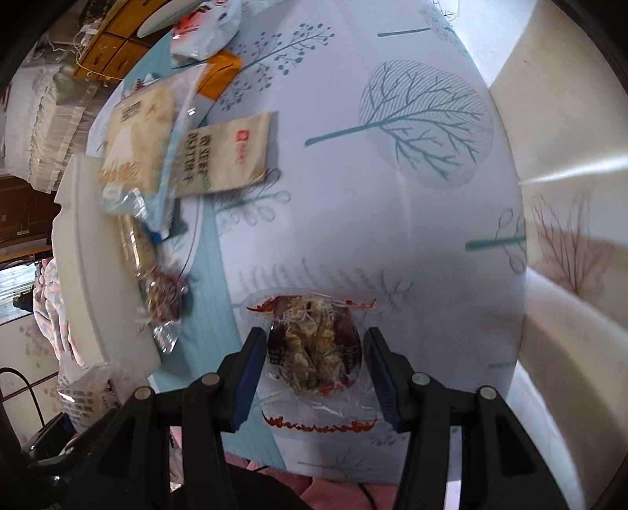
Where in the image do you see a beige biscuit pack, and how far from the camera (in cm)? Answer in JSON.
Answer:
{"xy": [224, 157], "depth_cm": 15.3}

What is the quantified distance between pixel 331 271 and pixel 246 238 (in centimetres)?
7.2

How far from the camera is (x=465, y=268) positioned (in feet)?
0.43

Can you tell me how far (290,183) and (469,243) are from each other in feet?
0.41

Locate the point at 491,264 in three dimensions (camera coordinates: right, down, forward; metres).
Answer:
(0.112, -0.004, 0.123)

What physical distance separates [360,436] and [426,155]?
0.775 ft

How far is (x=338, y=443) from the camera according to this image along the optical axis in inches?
7.66

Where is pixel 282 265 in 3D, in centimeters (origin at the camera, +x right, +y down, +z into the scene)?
(-2.3, -0.4, 17.4)

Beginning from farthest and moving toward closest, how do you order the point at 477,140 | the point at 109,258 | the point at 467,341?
the point at 109,258
the point at 467,341
the point at 477,140

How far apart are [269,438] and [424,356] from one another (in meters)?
0.20

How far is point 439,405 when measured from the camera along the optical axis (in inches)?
2.44

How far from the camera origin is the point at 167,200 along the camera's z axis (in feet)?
0.47

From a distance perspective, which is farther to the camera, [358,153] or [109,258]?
[109,258]

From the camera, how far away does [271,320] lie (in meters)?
0.11

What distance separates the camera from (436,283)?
0.14 meters

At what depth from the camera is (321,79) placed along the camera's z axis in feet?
0.44

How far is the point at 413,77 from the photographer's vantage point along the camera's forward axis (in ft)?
0.37

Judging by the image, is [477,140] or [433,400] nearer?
[433,400]
